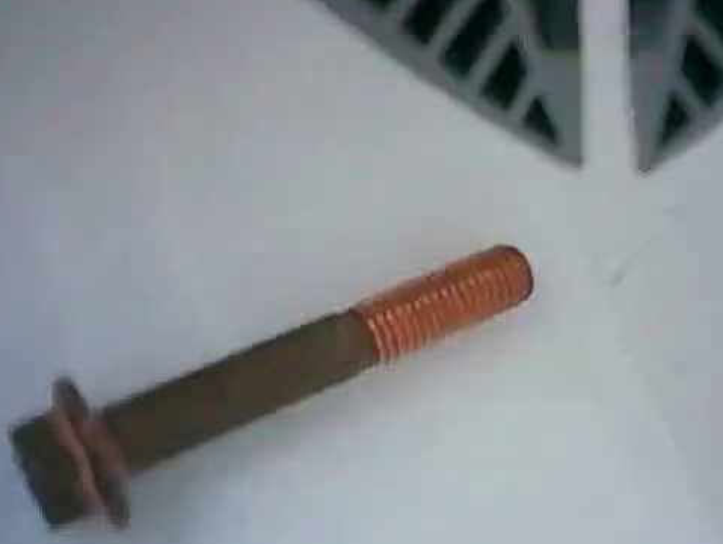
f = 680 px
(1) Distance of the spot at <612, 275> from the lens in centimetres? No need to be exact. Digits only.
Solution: 21
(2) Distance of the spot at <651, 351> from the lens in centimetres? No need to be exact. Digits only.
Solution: 21
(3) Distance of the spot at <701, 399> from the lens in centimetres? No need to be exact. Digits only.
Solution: 21
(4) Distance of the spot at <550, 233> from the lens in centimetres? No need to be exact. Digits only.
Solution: 21
